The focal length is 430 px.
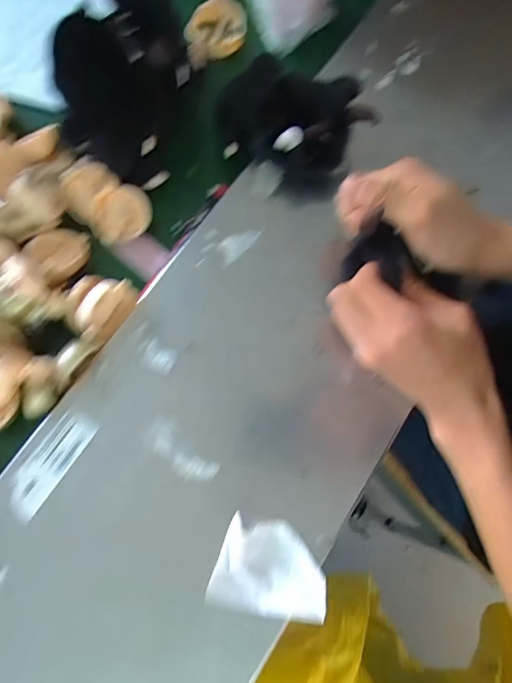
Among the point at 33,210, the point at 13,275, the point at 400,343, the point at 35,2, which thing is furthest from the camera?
the point at 35,2

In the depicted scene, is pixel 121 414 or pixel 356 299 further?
pixel 121 414

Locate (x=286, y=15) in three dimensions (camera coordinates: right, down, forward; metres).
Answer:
(0.031, -0.337, 0.440)

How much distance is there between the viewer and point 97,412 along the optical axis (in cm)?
34.2

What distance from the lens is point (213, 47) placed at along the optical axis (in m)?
0.449

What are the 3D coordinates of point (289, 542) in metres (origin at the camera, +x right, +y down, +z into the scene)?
(0.024, 0.149, 0.315)

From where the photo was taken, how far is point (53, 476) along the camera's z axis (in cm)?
33.2

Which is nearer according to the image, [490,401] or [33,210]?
[490,401]

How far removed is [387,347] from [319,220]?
0.172 m

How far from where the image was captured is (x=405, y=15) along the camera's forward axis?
468mm

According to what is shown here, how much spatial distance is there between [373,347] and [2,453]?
1.005ft

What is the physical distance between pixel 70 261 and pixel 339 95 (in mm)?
280

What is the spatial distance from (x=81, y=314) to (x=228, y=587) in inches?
9.40

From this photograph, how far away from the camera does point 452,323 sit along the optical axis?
0.968 ft

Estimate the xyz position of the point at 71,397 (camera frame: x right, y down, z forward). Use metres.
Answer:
(-0.149, 0.046, 0.346)

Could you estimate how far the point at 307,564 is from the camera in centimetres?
30.9

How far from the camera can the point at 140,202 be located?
1.309 ft

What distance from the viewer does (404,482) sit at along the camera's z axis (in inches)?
22.78

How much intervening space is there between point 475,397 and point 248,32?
42.5 cm

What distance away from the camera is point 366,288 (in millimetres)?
300

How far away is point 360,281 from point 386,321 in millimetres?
33

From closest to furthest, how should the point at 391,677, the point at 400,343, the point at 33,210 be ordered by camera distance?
1. the point at 400,343
2. the point at 33,210
3. the point at 391,677

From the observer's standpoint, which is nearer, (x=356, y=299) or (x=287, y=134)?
(x=356, y=299)
